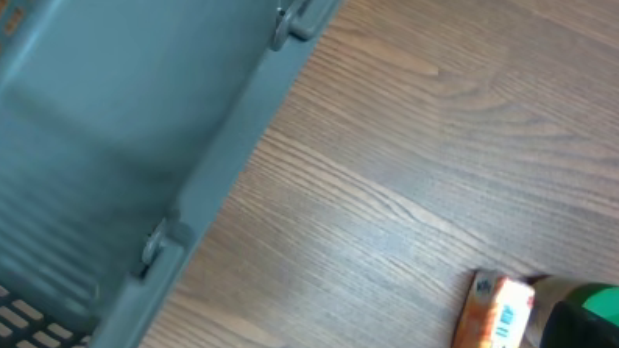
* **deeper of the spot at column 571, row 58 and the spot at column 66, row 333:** The spot at column 571, row 58
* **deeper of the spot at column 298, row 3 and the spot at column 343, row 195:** The spot at column 343, row 195
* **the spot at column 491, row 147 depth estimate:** 47.8 centimetres
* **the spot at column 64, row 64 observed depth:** 43.4 centimetres
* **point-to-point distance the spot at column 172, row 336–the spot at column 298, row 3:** 34.4 centimetres
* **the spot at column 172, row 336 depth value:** 44.1 centimetres
